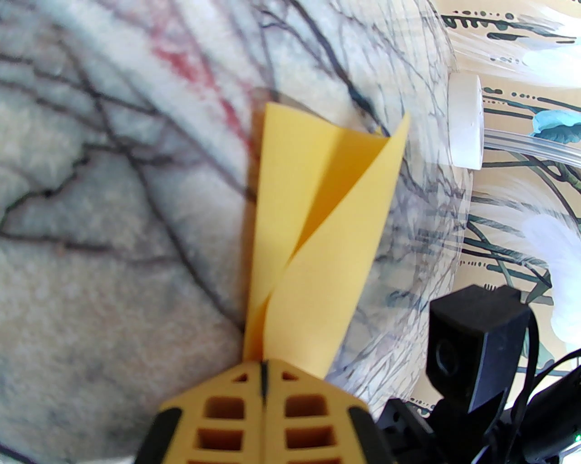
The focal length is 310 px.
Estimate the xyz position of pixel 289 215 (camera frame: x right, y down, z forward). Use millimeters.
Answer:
(8, -2, 88)

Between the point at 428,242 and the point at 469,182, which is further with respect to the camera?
the point at 469,182

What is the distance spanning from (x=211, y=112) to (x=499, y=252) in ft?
2.42

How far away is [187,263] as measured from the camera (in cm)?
7.1

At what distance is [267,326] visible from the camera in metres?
0.09

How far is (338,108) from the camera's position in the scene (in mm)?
105

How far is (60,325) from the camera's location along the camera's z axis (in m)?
0.05

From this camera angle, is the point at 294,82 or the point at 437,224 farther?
the point at 437,224

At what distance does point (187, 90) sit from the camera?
0.201 feet

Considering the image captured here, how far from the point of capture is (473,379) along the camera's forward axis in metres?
0.08

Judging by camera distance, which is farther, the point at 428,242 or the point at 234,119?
the point at 428,242

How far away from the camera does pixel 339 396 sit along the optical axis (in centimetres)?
6.5

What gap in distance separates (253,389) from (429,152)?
0.21m

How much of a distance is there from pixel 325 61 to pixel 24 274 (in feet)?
0.35

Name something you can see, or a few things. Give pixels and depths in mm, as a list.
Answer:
- table [91,227]: 52 mm

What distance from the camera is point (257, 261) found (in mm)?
85

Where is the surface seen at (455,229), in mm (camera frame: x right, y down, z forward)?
(303, 10, 402)

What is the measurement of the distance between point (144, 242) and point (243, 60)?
0.167 feet
